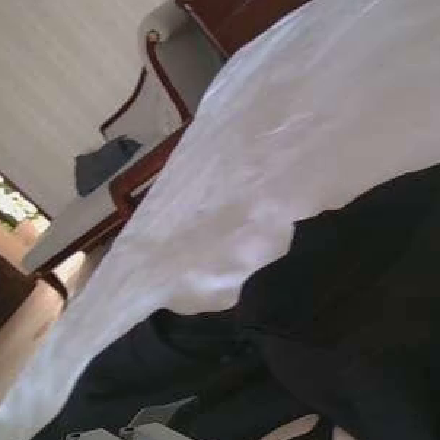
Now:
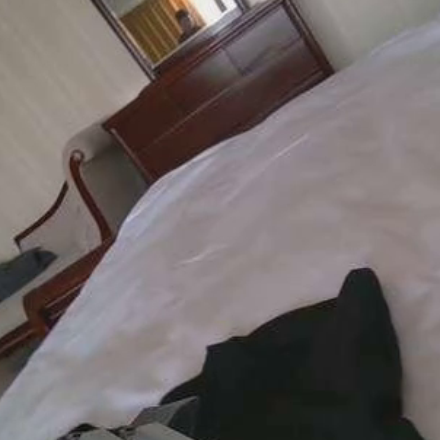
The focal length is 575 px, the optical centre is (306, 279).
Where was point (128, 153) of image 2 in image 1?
[204, 31]
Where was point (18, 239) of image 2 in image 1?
[103, 129]
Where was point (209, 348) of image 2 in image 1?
[296, 225]
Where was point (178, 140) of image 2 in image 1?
[256, 14]
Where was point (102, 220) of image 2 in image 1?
[181, 103]
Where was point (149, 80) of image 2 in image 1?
out of view
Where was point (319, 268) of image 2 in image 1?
[427, 128]
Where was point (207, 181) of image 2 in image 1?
[288, 48]
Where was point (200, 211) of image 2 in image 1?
[281, 80]
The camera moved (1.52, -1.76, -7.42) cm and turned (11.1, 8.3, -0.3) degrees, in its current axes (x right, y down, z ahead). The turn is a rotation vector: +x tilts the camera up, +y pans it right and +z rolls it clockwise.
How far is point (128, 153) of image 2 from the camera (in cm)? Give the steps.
Match in image 1: (204, 31)
Lens distortion: small
Without the rotation = (204, 31) rotated by (-11.1, -8.3, 0.3) degrees = (125, 148)
Parallax in y = 148 − 153 = -5 px, too small to triangulate
Estimated depth ≈ 302.3 cm
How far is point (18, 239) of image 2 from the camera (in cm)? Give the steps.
Match in image 1: (103, 129)
Lens distortion: small
Without the rotation = (103, 129) rotated by (-11.1, -8.3, 0.3) degrees = (12, 237)
Parallax in x = 12 − 18 = -6 px, too small to triangulate
Estimated depth ≈ 368.4 cm
